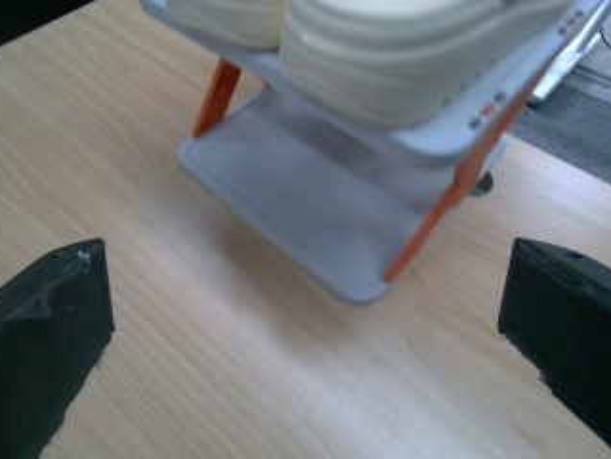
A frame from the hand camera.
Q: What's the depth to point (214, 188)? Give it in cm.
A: About 38.7 cm.
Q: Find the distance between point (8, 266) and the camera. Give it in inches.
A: That's 13.3 in.
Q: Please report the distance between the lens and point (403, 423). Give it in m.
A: The camera is 0.299 m from point (403, 423).
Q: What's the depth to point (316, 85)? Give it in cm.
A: The depth is 20.6 cm.
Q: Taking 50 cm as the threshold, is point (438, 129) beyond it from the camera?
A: No.
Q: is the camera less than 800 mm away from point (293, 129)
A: Yes.
